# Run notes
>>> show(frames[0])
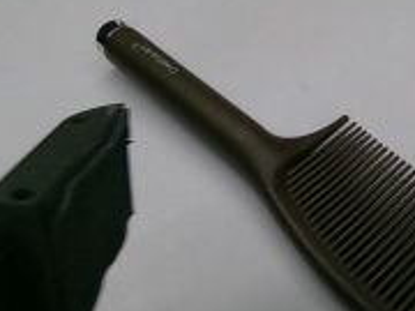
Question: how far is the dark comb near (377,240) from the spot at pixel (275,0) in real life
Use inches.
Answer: 5.7 in

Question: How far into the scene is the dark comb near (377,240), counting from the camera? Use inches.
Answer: 6.0 in

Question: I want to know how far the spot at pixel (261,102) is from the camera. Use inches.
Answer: 8.2 in

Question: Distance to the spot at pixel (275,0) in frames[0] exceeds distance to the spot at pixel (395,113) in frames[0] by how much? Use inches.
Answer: 2.5 in

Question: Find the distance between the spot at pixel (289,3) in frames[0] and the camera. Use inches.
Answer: 9.7 in

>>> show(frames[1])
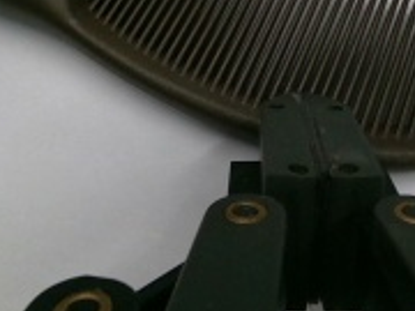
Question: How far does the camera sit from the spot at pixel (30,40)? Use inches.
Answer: 5.3 in

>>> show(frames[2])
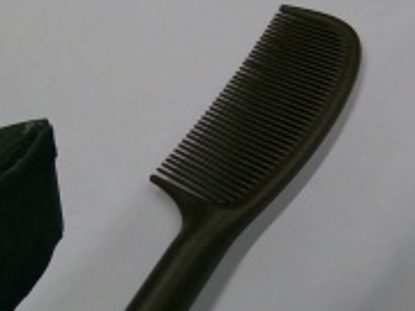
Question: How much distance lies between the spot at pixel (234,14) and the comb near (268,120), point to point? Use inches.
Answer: 2.7 in

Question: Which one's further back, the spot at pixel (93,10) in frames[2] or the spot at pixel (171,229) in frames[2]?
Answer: the spot at pixel (93,10) in frames[2]

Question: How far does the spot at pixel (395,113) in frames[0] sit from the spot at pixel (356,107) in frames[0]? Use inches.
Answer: 0.6 in

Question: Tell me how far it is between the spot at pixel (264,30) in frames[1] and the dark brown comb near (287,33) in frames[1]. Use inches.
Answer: 0.2 in

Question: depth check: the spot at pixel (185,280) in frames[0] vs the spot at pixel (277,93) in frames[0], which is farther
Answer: the spot at pixel (277,93) in frames[0]

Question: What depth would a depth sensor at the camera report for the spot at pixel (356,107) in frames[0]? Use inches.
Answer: 7.6 in

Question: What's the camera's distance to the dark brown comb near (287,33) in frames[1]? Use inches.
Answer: 4.5 in

